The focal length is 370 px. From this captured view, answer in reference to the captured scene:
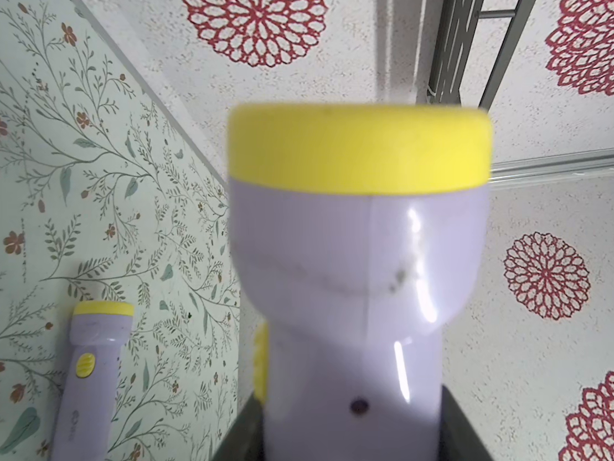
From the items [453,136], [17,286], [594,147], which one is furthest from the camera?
[594,147]

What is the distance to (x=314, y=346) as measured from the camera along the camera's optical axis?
0.213 feet

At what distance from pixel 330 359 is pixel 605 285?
0.885m

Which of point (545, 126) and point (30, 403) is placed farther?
point (545, 126)

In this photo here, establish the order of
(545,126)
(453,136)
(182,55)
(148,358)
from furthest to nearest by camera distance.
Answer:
(545,126) → (182,55) → (148,358) → (453,136)

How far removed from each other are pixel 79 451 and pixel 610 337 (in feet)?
2.754

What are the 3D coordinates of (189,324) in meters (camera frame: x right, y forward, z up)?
(-0.155, 0.548, -0.115)

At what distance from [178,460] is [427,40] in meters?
0.586

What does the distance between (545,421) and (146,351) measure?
676 mm

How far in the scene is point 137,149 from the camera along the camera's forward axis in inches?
18.04

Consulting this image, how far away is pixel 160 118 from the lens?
0.515m

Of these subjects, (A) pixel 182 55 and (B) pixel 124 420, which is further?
(A) pixel 182 55

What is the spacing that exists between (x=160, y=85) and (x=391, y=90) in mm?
329

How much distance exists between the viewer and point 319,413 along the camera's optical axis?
6.8 cm

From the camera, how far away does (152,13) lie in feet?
1.421

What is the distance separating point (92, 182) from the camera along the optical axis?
1.256ft

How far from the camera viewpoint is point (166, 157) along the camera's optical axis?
1.727 feet

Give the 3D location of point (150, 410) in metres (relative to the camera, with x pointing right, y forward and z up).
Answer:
(-0.164, 0.450, -0.180)

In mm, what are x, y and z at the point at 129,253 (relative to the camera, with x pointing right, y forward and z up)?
(-186, 433, -20)

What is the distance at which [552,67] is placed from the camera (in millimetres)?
514

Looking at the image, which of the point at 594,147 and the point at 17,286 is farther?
the point at 594,147

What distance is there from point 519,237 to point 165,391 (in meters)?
0.700

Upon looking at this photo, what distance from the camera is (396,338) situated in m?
0.063
